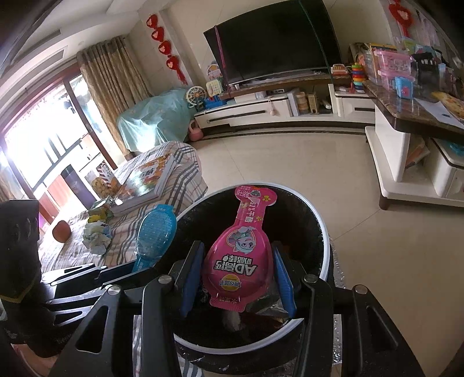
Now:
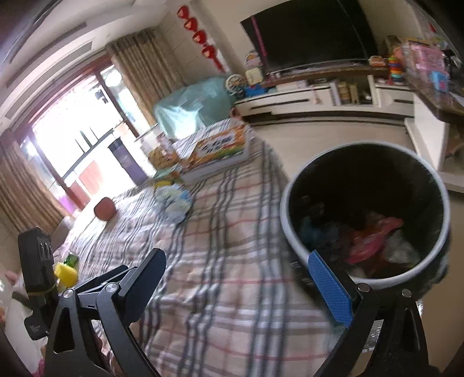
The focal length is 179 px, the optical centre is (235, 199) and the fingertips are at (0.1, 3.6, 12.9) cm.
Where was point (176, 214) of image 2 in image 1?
[98, 248]
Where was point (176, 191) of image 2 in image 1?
[99, 227]
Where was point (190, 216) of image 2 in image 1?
[109, 250]
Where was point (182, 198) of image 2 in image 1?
[104, 233]
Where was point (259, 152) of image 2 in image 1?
[171, 187]
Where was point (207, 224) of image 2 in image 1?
[116, 259]
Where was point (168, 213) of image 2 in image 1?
[92, 247]
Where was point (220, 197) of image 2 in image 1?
[129, 234]
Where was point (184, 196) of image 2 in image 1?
[106, 231]
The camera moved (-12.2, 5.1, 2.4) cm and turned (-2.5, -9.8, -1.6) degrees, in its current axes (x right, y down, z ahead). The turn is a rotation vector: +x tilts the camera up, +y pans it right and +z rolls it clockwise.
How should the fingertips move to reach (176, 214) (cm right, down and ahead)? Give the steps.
Match in image 1: (98, 248)
Lens distortion: too large to triangulate
Depth ~ 28.0 cm
Right of the camera ~ -9.5 cm
Down from the camera ~ 2.5 cm
From the fingertips = (right, down, depth) - fingertips = (-9.5, 2.5, 28.0) - (0.1, 3.6, 12.9) = (-9.6, -1.1, 15.1) cm
Between the fingers? no
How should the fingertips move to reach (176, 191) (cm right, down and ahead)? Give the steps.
Match in image 1: (99, 227)
Lens distortion: too large to triangulate
Depth ~ 30.1 cm
Right of the camera ~ -10.3 cm
Down from the camera ~ -1.4 cm
From the fingertips = (right, down, depth) - fingertips = (-10.3, -1.4, 30.1) - (0.1, 3.6, 12.9) = (-10.4, -5.0, 17.2) cm
Between the fingers? no
